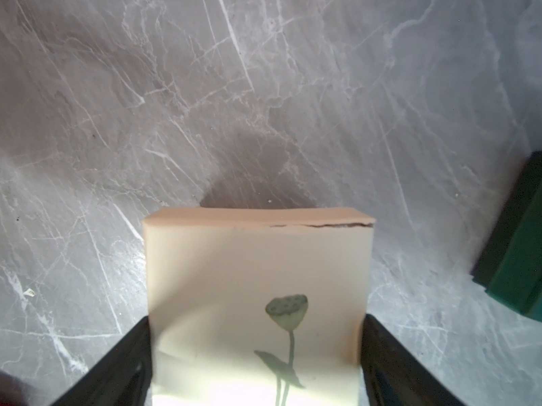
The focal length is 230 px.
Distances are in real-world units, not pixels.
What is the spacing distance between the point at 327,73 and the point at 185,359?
0.154 metres

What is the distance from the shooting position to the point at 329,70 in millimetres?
137

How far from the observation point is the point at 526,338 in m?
0.161

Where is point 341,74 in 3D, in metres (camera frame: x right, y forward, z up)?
(0.042, 0.138, 0.072)

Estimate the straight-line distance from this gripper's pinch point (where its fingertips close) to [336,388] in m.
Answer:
0.039

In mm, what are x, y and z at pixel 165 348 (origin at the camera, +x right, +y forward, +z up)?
(-41, 87, -52)

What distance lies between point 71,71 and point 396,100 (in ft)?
0.663

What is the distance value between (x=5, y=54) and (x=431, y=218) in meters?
0.287

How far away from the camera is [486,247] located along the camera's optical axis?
0.498 ft

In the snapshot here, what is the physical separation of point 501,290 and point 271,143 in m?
0.148

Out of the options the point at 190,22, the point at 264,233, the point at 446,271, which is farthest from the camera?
the point at 446,271

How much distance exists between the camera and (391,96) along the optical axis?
0.140 meters

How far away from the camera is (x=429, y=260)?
15.4cm

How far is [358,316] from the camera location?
0.092 meters

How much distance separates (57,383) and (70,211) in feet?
0.410

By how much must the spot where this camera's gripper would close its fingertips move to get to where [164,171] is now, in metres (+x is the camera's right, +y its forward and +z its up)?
(-0.064, 0.048, 0.068)

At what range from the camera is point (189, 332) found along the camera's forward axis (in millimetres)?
87

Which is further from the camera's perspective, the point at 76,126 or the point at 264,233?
the point at 76,126

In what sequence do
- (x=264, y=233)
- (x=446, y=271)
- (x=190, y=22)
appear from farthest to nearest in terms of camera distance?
(x=446, y=271) → (x=190, y=22) → (x=264, y=233)

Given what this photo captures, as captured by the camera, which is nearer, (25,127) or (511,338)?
(25,127)

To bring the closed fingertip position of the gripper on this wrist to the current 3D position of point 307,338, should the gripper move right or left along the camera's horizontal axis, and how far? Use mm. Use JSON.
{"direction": "right", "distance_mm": 19}

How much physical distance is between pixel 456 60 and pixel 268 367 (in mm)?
182

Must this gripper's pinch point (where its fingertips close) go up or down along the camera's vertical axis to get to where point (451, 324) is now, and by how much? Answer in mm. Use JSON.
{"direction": "down", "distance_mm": 26}

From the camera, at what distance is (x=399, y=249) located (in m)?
0.152

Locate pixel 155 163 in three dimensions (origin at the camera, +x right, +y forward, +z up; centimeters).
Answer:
(-7.5, 14.3, 2.4)

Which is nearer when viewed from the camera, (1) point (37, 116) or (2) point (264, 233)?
(2) point (264, 233)

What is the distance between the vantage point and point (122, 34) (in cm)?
13.2
